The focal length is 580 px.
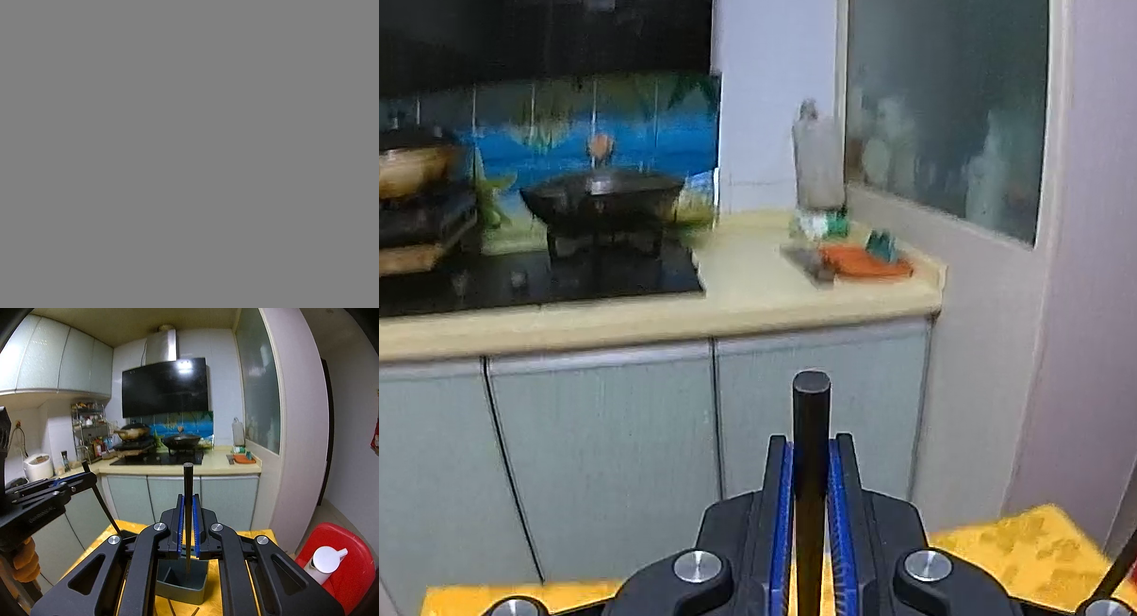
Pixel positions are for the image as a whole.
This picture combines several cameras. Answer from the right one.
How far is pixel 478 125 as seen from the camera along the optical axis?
1198 millimetres

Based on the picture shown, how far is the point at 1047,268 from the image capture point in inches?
26.93

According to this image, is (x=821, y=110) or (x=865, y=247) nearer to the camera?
(x=865, y=247)

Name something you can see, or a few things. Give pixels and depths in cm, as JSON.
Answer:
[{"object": "yellow patterned cloth", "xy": [1029, 537], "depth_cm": 51.9}]

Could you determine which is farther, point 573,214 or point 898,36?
point 898,36

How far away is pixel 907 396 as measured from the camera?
1.021m

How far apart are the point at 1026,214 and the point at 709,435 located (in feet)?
1.976

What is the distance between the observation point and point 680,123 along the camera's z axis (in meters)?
1.315

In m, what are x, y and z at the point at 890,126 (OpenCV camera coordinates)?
(0.267, -0.374, 1.137)

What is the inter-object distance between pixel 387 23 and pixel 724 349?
1009mm

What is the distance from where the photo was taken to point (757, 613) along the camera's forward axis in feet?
0.226

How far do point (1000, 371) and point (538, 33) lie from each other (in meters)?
1.089

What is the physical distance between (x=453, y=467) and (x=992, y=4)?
1126 millimetres

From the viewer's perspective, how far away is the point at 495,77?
1069 millimetres

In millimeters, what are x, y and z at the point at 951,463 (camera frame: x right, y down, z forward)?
(338, 273, 957)

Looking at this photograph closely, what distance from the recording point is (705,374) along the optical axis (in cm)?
91.1

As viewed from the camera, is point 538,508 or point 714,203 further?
point 714,203

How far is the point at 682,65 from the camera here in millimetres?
1157
